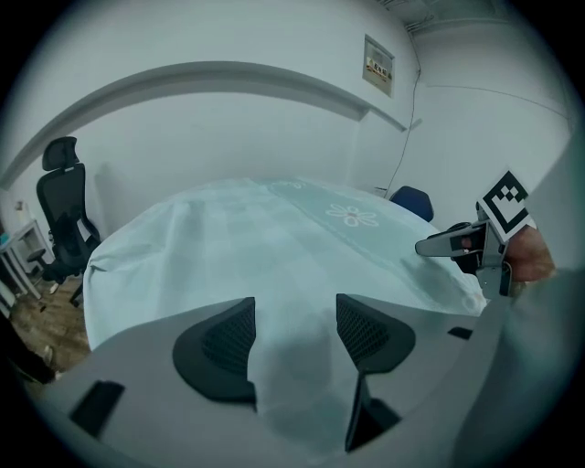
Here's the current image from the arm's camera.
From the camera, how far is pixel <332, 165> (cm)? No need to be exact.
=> About 119 centimetres.
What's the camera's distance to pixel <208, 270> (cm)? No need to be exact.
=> Close to 15 centimetres.
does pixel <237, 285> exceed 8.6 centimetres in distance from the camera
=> Yes
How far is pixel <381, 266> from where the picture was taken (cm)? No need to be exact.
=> Estimated at 19 centimetres.
